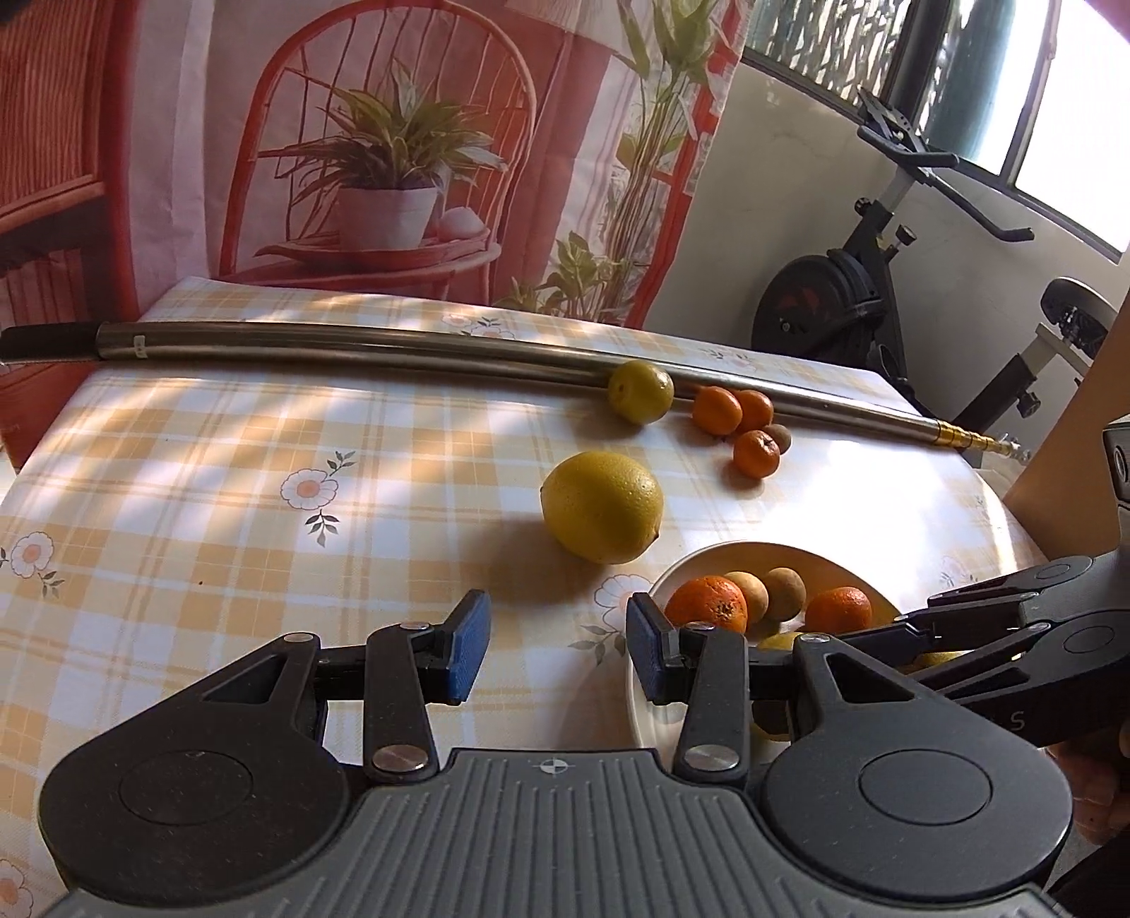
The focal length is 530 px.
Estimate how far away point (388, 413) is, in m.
0.327
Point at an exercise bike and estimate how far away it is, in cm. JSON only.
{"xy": [830, 307], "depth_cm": 120.3}
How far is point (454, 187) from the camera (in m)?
0.622
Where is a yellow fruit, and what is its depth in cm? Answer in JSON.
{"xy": [602, 505], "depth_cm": 24.3}
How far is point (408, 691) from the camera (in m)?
0.077
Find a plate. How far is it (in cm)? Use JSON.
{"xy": [669, 722], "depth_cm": 20.5}
